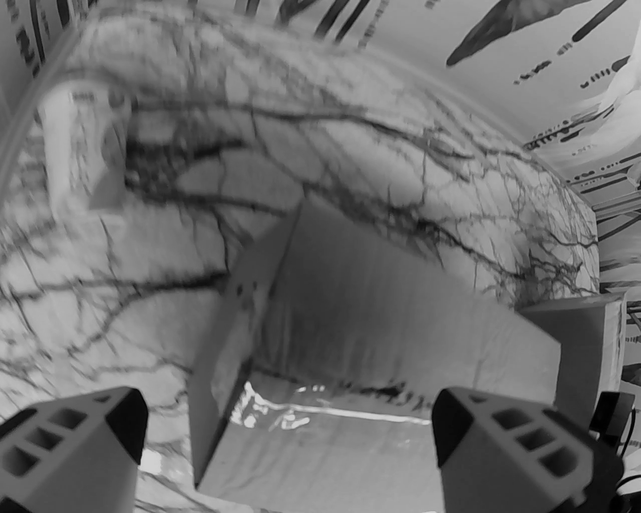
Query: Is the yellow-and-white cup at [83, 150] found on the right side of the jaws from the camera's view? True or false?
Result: false
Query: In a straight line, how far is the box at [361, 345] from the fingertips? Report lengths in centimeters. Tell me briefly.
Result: My estimate: 5.0 centimetres.
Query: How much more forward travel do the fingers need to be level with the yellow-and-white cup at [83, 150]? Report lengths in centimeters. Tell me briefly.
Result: 14.8 centimetres in the pointing direction.
